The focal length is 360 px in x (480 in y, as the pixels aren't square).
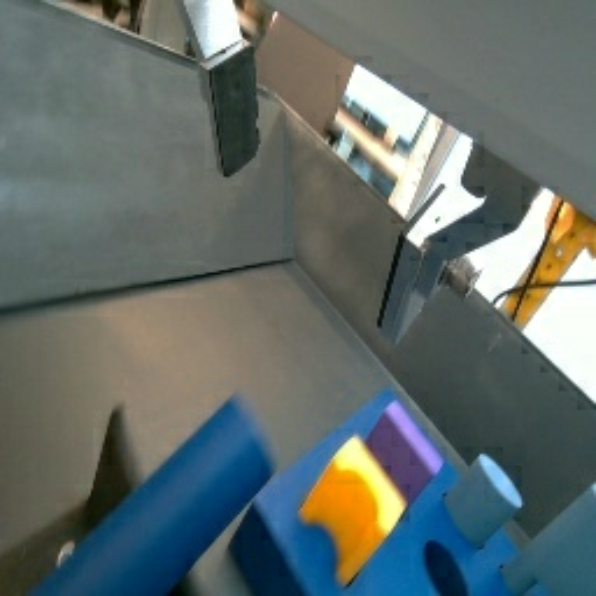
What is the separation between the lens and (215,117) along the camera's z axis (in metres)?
0.148

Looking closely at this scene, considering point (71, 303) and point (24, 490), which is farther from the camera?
point (71, 303)

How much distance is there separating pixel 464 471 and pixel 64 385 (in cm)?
47.9

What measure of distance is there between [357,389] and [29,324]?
36.6 centimetres

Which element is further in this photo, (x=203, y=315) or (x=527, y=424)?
(x=527, y=424)

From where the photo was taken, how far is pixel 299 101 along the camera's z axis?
1556mm

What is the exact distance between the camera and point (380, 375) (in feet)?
1.758

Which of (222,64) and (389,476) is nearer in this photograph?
(222,64)

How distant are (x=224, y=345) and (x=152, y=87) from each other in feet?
0.801

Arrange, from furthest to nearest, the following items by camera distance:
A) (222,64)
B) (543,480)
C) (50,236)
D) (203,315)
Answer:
(543,480) > (203,315) > (50,236) > (222,64)

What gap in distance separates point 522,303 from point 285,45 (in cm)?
132.9

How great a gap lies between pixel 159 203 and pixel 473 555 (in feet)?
1.373

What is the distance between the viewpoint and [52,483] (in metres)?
0.241

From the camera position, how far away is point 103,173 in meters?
0.370

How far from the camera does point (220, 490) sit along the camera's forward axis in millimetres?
174

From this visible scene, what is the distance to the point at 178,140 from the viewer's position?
44.9 cm

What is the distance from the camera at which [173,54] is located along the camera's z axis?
455mm

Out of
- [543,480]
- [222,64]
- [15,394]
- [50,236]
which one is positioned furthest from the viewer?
[543,480]

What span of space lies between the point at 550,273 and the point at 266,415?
1.372 feet

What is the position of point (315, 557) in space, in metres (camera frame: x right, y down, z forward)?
(0.016, 0.132, 0.245)

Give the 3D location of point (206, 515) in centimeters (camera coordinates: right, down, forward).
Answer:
(-4.0, 7.7, 17.1)

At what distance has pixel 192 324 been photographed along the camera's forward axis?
0.404 metres

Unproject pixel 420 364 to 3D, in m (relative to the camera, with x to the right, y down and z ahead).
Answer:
(0.190, 0.074, 0.534)
